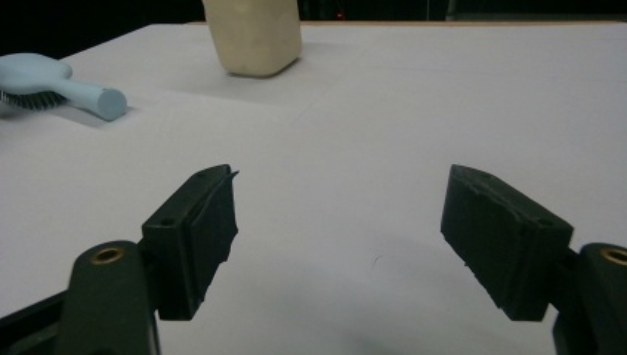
**The spot at pixel (568, 265) vs the spot at pixel (408, 213), which is nearer the lens?**
The nearer one is the spot at pixel (568, 265).

**Estimate the distance that separates the spot at pixel (255, 247) and the spot at pixel (261, 148). Report lengths in mm.**
About 95 mm apart.

**What's the camera depth reading for the spot at pixel (219, 55)? Report lengths in mm.**
Maybe 359 mm.

**Say whether the spot at pixel (255, 247) is located less than 100 mm from the camera that shot this.**
No

**Is the spot at pixel (261, 148) more remote from the camera than the spot at pixel (469, 43)?**
No

**Could you estimate how far the spot at pixel (281, 92) is from the camera? Report lengths in mm.**
I'd say 321 mm.

